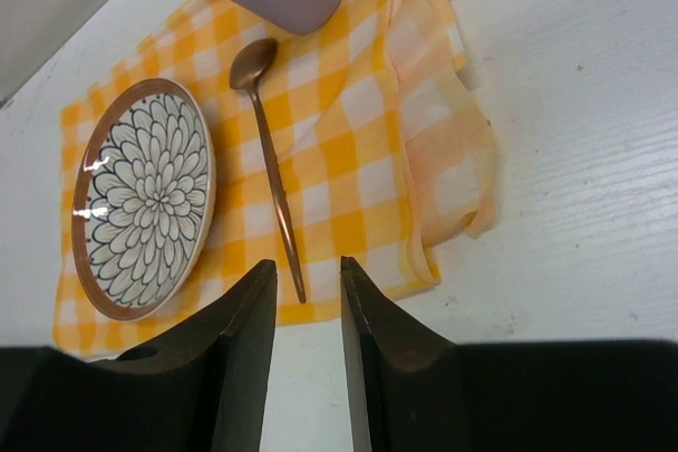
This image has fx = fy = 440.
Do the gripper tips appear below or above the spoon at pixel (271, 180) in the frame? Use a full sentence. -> The gripper tips appear below the spoon at pixel (271, 180) in the frame.
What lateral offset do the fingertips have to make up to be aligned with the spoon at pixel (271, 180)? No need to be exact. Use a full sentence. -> To line the gripper up with the spoon at pixel (271, 180), it needs to move 0.03 meters left.
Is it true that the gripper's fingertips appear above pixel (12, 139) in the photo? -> No.
